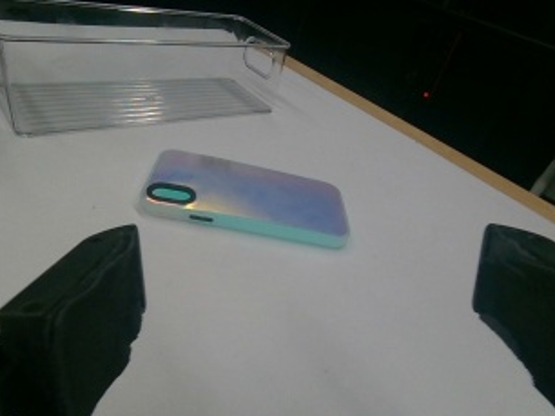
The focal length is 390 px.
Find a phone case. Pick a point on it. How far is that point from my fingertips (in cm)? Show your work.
Where the fingertips would meet: at (304, 248), depth ≈ 11.2 cm
Phone case: at (205, 189), depth ≈ 27.8 cm
Ahead = object depth − fingertip depth = 27.8 − 11.2 = 16.6 cm
Right of the fingertips ≈ -5.6 cm
Down from the fingertips ≈ -2.9 cm
Straight-line distance = √(ahead² + right² + down²) = √(16.6² + (-5.6)² + (-2.9)²) = 17.8 cm
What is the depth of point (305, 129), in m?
0.423
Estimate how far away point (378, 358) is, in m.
0.210
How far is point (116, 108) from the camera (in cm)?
36.1
